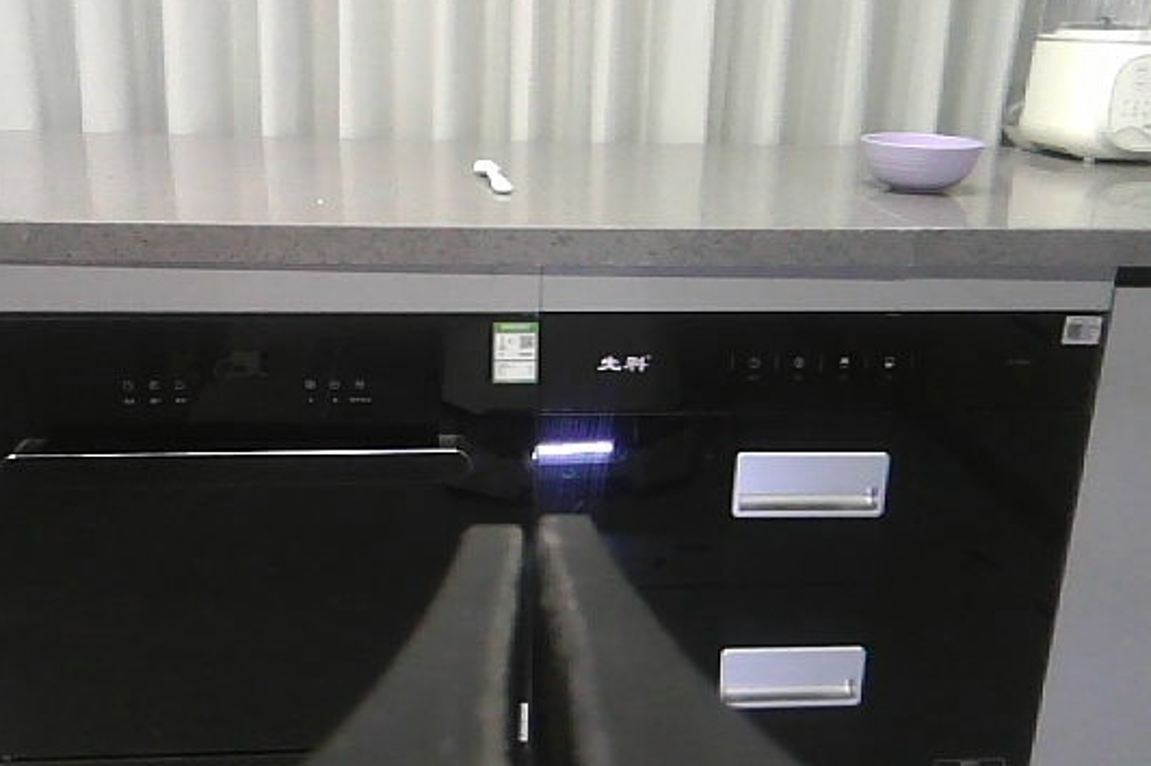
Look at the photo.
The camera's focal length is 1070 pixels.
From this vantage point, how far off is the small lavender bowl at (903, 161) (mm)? 1217 mm
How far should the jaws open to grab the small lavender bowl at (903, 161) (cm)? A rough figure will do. 7 cm
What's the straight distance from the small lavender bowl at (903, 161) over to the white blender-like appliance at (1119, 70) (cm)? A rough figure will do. 47 cm
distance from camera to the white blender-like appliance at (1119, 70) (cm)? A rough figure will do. 145 cm
